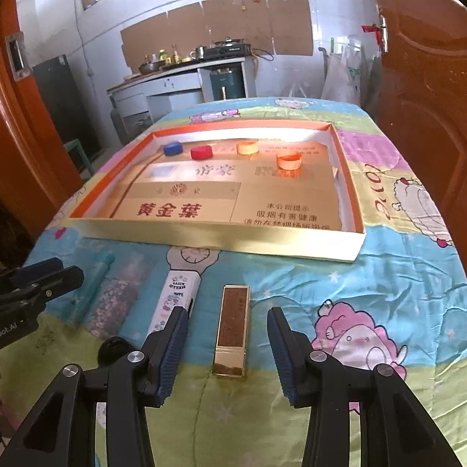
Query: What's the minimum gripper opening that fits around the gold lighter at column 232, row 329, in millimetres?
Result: About 18 millimetres across.
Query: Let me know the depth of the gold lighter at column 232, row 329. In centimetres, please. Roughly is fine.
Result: Around 13 centimetres.
